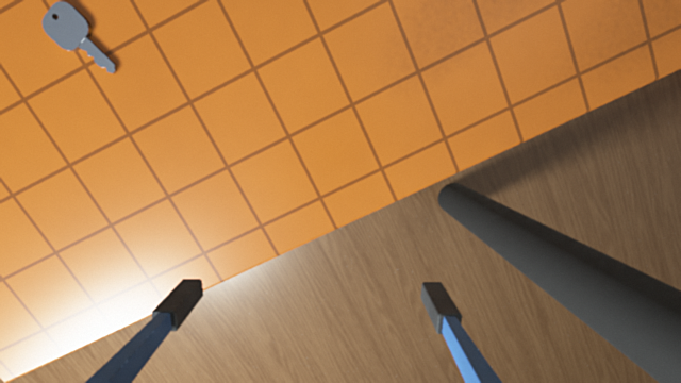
The point at 152,65 and the point at 344,368: which is further from the camera?
the point at 344,368

What's the depth of the key at 73,33 in this frame, in inches?
around 8.1 inches

Which sits in front relative to the camera, the point at 596,346 or the point at 49,168?
the point at 49,168

I want the one farther from the camera, the point at 418,360 or the point at 128,271.
the point at 418,360

